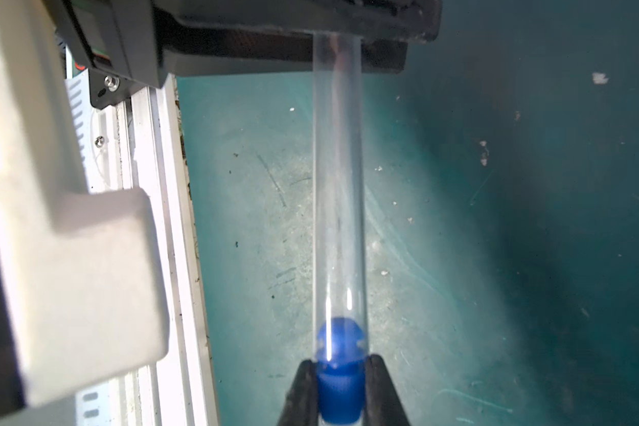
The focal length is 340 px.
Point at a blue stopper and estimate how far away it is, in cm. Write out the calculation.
Position in the image: (341, 363)
Endpoints: (317, 371), (363, 371)
Span in pixels = 363 - 317 = 46 px
True span ≈ 1.2 cm
Distance from the camera = focal length * true span / span in pixels = 340 * 1.2 / 46 = 8.9 cm
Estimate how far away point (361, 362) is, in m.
0.09
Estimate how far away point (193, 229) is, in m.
0.26
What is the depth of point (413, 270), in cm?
18.7
